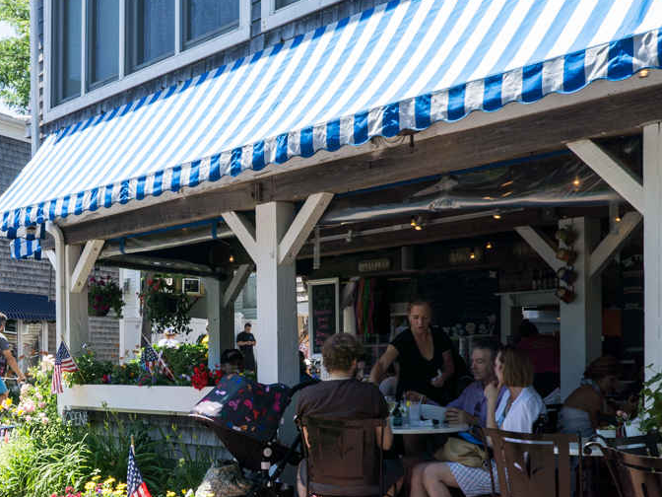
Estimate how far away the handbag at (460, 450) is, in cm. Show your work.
Opposite edges: (437, 450), (486, 460)
Actual size ≈ 31.3 cm
Apparent size = √((486 - 437)² + (460 - 450)²) = 50 px
Focal length ≈ 840 px
Depth = focal length · actual size / apparent size = 840 · 31.3 / 50 = 525.8 cm
